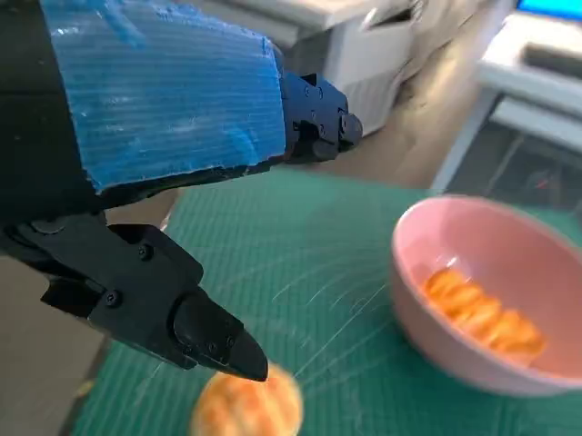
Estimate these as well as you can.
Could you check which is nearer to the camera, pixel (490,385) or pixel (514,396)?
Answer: pixel (490,385)
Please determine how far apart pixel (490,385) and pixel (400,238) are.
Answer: 13 cm
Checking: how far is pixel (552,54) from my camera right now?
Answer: 88 cm
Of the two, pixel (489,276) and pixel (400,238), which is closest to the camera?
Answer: pixel (400,238)
